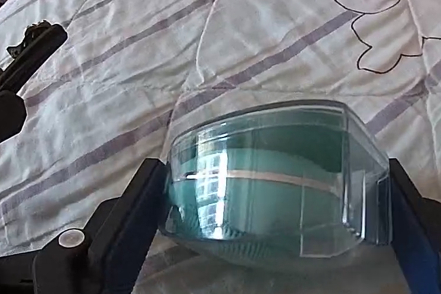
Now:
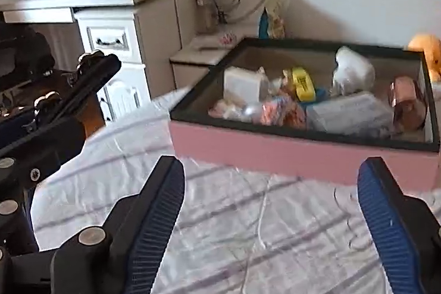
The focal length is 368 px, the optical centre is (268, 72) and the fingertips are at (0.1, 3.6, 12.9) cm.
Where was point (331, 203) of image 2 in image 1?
out of view
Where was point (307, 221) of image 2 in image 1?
[282, 29]
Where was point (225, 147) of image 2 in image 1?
out of view
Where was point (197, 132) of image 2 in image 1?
out of view
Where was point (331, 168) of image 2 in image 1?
out of view
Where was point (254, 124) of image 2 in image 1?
out of view
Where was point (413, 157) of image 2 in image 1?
out of view
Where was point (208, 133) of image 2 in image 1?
out of view
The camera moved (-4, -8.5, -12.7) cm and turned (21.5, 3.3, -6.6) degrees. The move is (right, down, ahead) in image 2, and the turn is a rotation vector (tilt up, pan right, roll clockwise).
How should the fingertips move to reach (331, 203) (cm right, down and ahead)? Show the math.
Match in image 1: out of view, so can't triangulate
Depth ≈ 32.4 cm
Right of the camera ≈ 5.9 cm
Down from the camera ≈ 12.3 cm
From the fingertips = (right, down, depth) − fingertips = (5.9, 12.3, 32.4) − (0.1, 3.6, 12.9) = (5.8, 8.7, 19.5) cm
If I closed now, would that point be between the fingertips? no
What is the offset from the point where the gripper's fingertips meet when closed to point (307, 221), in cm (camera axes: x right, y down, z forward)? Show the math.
Match in image 1: (282, 29)
Lens distortion: too large to triangulate
Depth ≈ 30.7 cm
Right of the camera ≈ 3.5 cm
Down from the camera ≈ 13.2 cm
From the fingertips = (right, down, depth) − fingertips = (3.5, 13.2, 30.7) − (0.1, 3.6, 12.9) = (3.4, 9.6, 17.8) cm
If I closed now, would that point be between the fingertips? no
